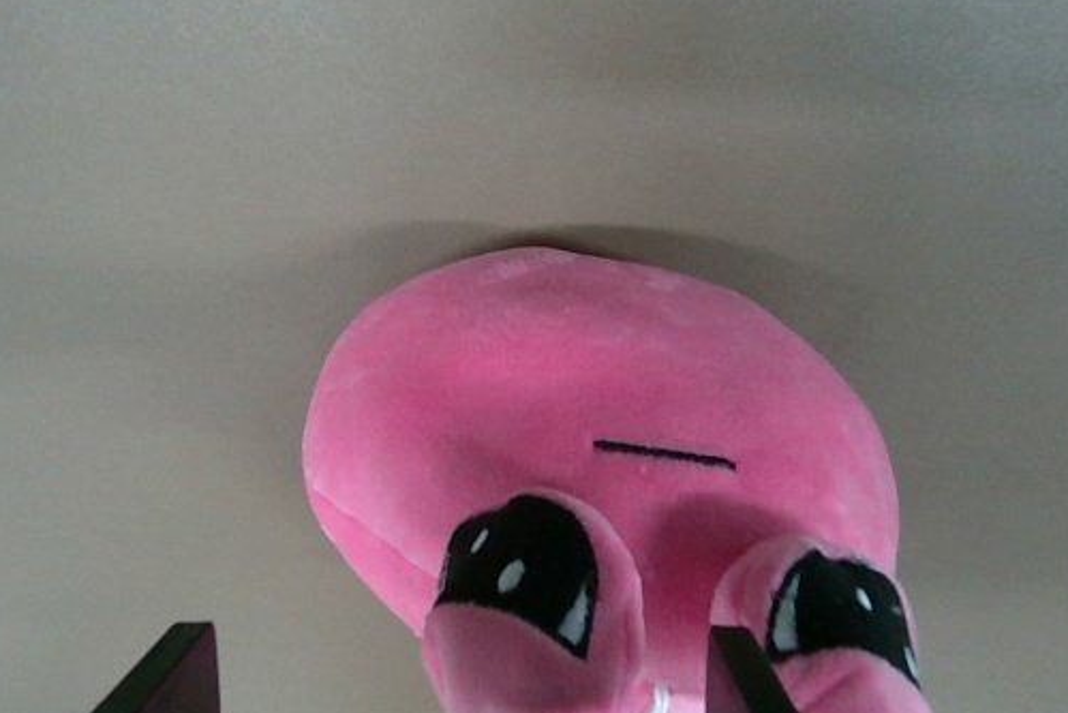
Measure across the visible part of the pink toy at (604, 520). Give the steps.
True span ~ 16.6 cm
Edge pixels: (337, 544), (895, 495)
Span in the image = sqrt((895 - 337)**2 + (544 - 495)**2) = 560 px
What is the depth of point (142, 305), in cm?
32.3
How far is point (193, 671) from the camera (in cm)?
14.1
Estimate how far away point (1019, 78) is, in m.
0.285
